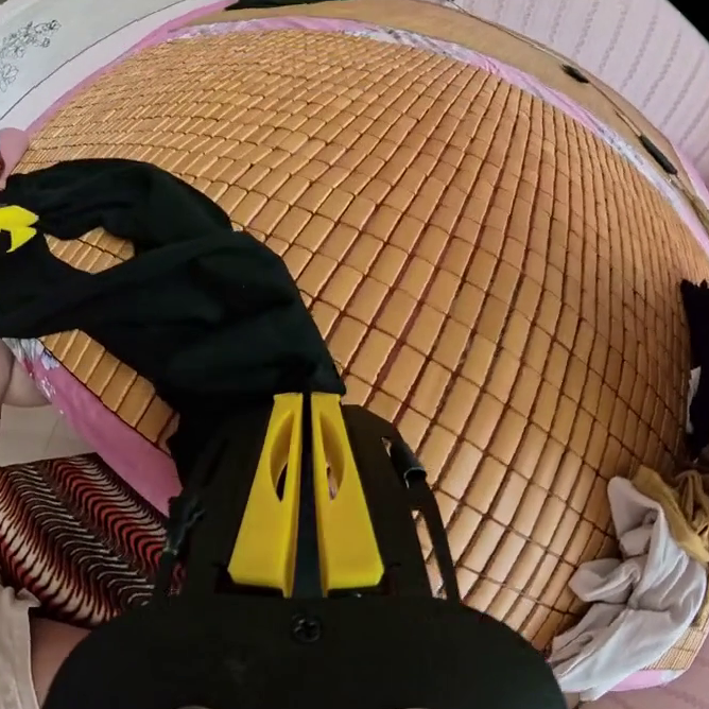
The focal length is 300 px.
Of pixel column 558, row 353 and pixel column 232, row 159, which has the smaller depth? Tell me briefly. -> Should be pixel column 558, row 353.
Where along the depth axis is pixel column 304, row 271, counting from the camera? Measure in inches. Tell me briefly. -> Depth: 11 inches.
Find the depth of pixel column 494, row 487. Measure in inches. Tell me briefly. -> About 9 inches from the camera.
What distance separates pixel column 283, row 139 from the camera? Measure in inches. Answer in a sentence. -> That's 14 inches.
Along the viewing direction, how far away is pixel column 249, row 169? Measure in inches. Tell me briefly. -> Depth: 13 inches.
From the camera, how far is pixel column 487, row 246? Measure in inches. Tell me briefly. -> Roughly 12 inches.
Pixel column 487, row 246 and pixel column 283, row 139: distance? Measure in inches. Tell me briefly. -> About 12 inches, straight-line.
